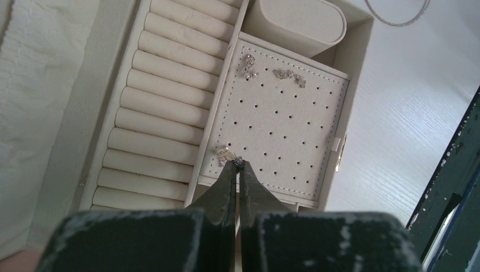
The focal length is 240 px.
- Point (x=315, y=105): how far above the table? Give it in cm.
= 7.8
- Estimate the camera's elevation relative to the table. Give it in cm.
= 25.1
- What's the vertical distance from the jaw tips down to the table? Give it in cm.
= 10.6
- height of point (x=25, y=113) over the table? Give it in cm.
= 11.5
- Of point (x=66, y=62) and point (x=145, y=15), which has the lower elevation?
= point (x=145, y=15)
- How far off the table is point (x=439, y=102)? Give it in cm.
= 0.0
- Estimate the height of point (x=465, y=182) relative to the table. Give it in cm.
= 0.0
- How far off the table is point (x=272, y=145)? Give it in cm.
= 7.7
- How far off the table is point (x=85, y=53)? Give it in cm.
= 8.6
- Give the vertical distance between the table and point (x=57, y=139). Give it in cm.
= 8.7
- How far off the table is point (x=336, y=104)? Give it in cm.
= 7.9
